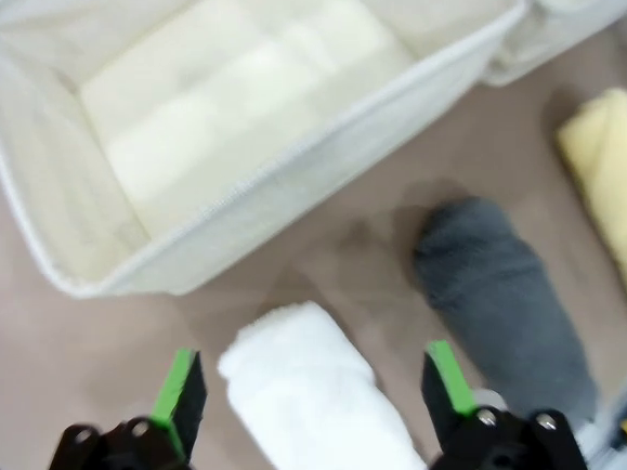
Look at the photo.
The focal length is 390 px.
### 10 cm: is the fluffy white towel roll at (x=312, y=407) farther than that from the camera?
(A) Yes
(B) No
A

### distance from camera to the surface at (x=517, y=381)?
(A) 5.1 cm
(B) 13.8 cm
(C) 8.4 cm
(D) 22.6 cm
D

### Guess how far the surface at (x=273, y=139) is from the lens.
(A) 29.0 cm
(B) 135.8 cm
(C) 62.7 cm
A

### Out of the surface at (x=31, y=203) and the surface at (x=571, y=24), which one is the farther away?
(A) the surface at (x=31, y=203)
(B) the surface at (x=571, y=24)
B

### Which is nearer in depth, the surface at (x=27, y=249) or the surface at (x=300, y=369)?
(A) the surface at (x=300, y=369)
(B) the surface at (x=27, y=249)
A

